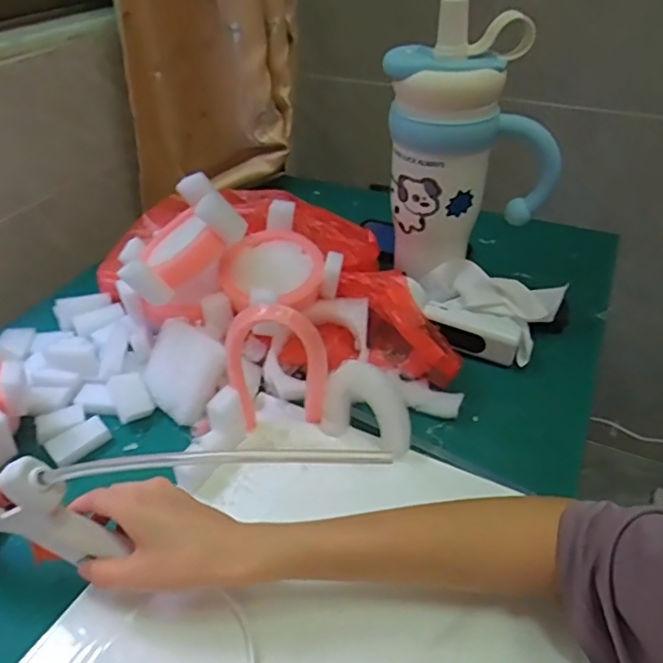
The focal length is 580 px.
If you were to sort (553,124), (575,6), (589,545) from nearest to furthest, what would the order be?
(589,545), (575,6), (553,124)

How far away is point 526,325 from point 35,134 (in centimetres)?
64.9

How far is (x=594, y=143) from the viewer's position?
3.464ft

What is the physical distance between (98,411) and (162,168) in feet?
1.973

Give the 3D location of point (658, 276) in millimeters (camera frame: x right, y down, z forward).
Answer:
(644, -108, 1147)

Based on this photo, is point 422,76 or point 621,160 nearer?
point 422,76

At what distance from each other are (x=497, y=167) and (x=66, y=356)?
17.68 inches

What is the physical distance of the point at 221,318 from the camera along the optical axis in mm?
551

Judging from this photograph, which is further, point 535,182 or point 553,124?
point 553,124

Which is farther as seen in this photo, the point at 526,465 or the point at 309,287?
the point at 309,287

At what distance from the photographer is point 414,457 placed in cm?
47.6

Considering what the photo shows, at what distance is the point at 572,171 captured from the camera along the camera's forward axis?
1.104 m

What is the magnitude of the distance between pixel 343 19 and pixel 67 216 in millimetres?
672

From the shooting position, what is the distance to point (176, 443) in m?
0.507

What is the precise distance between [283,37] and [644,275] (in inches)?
32.87

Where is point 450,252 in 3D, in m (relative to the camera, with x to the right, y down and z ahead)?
(0.121, -0.081, 0.595)

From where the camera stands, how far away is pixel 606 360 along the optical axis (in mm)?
1309

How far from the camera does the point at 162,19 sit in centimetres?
83.4

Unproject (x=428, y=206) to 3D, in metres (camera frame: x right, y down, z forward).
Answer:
(0.095, -0.121, 0.566)

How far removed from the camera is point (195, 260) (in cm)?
50.9

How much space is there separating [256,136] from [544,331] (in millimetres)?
498

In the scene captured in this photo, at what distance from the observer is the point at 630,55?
3.336 ft

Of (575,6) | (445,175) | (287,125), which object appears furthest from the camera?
(575,6)
